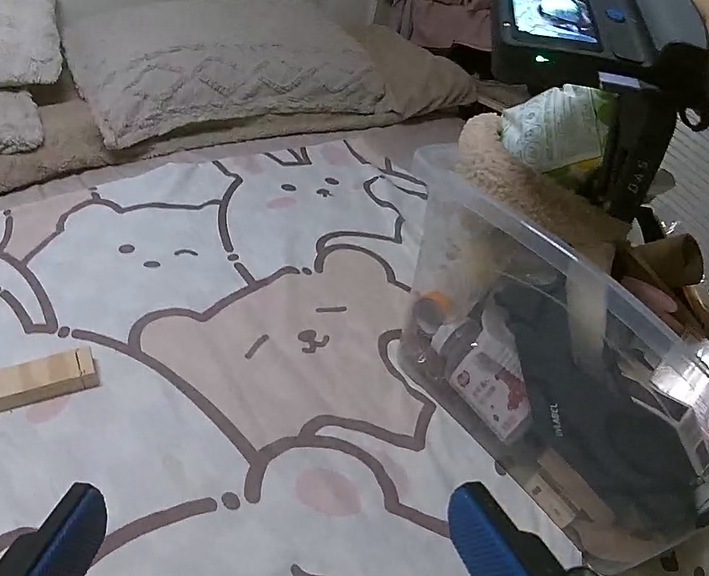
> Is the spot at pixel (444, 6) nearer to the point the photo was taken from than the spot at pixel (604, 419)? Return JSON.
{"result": false}
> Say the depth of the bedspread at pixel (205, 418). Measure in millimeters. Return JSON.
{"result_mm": 314}
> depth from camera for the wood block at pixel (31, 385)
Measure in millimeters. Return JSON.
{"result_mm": 275}
